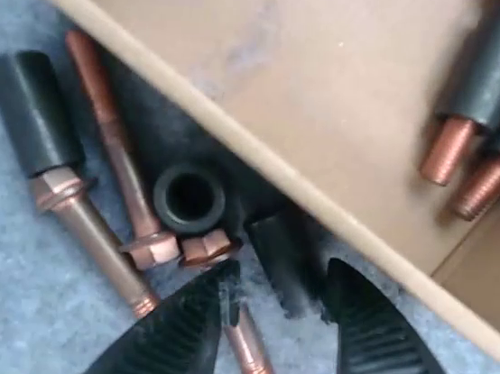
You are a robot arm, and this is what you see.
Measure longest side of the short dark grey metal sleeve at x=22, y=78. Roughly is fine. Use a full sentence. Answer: From one end to the other, the short dark grey metal sleeve at x=22, y=78 is roughly 3 centimeters.
